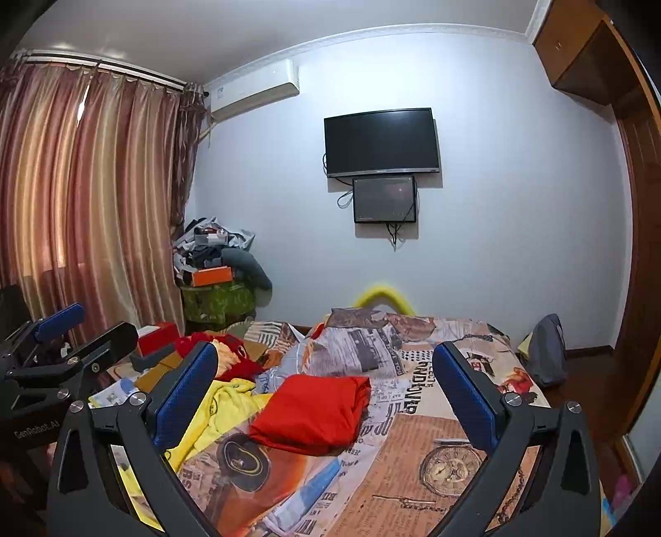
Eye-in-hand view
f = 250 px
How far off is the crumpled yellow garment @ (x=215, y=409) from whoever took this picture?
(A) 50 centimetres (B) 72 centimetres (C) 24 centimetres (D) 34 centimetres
(A) 50 centimetres
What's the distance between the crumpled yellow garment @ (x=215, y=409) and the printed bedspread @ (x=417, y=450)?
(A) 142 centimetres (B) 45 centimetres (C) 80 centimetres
(B) 45 centimetres
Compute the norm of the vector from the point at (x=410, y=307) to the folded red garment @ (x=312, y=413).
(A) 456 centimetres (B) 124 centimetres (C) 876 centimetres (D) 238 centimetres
(B) 124 centimetres
